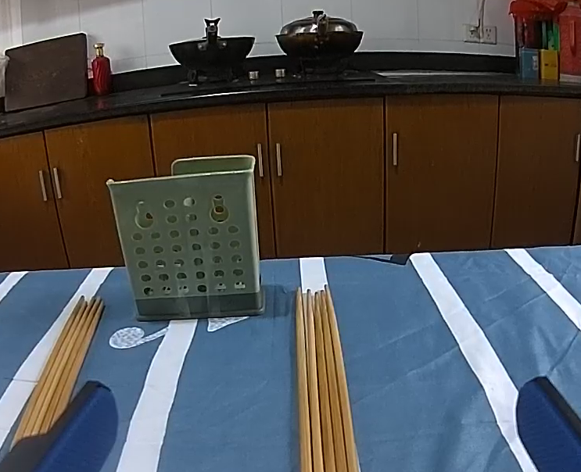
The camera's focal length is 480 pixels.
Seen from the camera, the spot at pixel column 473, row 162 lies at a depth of 1.6 m.
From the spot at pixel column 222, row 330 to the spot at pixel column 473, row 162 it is 1.4 m.
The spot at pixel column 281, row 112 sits 1.5 m from the camera.
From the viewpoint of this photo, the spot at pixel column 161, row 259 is 0.4 m away.
